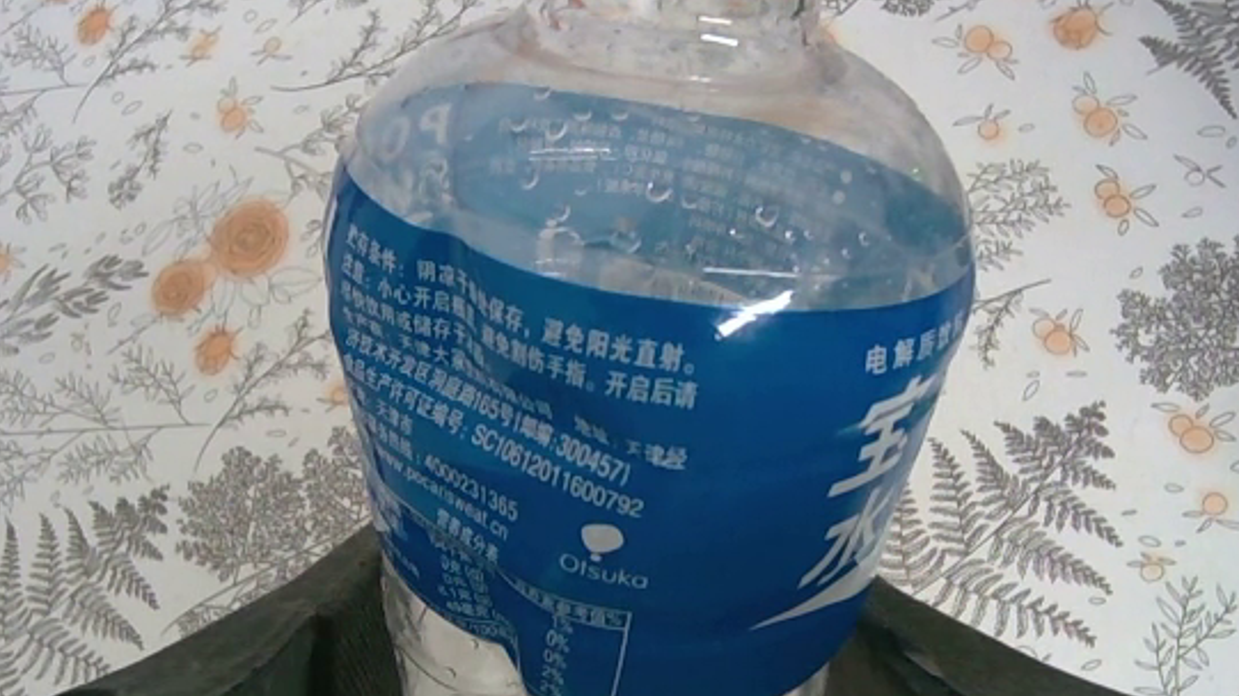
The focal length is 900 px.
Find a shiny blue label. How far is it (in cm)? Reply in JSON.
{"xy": [637, 488], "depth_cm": 7.7}
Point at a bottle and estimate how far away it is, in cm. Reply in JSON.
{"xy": [649, 252], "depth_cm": 7.3}
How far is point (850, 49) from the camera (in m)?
0.388
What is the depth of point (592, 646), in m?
0.088
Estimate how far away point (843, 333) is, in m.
0.073
